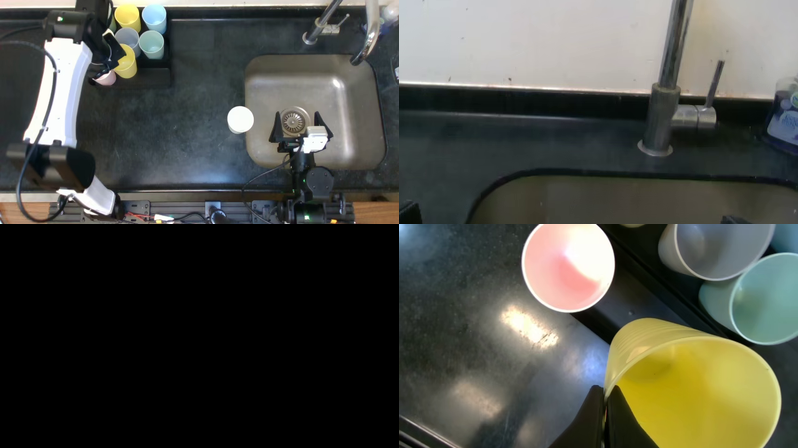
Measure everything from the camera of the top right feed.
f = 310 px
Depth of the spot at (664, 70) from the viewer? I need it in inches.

about 15.2 inches

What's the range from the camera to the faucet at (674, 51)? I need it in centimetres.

about 37.2 centimetres

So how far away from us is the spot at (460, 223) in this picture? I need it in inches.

about 11.3 inches

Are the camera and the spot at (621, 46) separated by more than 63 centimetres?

no

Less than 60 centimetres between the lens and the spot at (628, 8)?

yes

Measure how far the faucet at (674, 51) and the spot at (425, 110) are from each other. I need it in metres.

about 0.398 metres

